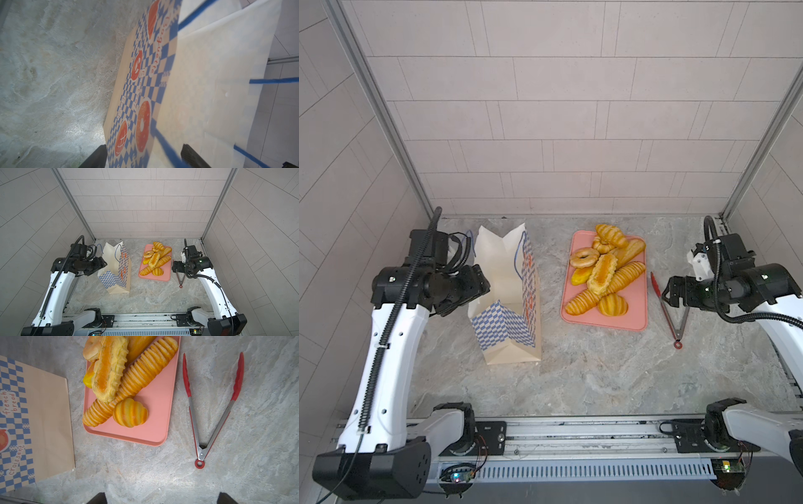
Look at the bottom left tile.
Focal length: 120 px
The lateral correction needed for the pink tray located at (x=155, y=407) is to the left.
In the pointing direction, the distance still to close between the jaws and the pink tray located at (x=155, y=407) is 24 centimetres.
